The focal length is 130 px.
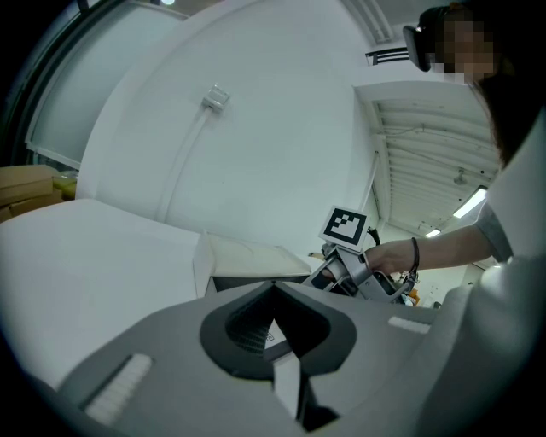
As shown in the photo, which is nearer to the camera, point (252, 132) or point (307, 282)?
point (307, 282)

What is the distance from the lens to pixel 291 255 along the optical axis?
0.342 meters

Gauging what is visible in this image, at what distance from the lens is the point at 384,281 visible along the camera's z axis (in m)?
0.137

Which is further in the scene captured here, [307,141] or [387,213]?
[387,213]

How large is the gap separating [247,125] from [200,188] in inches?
13.38

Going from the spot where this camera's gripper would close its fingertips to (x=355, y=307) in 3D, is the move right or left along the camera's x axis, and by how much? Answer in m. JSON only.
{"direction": "right", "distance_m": 0.040}

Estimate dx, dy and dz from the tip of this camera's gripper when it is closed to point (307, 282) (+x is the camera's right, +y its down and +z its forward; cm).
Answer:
(4.4, 4.2, 6.6)

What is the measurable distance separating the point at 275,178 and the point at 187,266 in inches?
21.75

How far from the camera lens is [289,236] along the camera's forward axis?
86.2 cm

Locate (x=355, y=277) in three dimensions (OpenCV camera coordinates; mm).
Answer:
(107, 77, 140)

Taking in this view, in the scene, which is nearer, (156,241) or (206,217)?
(156,241)

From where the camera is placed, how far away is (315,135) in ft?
2.375

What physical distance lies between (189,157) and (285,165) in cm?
46.3

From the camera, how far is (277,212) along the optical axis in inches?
28.90

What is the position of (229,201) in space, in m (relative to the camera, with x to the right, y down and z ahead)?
(-0.191, -0.074, 0.552)

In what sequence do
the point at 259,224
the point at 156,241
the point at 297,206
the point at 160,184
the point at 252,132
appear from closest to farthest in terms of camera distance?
the point at 156,241, the point at 160,184, the point at 252,132, the point at 259,224, the point at 297,206

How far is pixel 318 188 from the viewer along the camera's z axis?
892 millimetres

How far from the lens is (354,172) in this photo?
3.974 ft

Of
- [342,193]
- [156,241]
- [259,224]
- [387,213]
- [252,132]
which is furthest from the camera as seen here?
[387,213]

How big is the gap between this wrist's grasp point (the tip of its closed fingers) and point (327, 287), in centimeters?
10.1

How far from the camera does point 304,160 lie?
73.8 centimetres

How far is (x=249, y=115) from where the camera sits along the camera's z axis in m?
0.477

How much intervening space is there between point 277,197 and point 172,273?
23.11 inches

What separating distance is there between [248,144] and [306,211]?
1.888 ft

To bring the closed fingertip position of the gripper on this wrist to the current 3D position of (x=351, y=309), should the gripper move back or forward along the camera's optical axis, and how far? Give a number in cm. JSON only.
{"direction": "back", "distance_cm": 5.4}

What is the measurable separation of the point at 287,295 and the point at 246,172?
557 mm

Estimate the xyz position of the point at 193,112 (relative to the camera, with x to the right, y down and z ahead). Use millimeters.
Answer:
(-295, -395, 356)
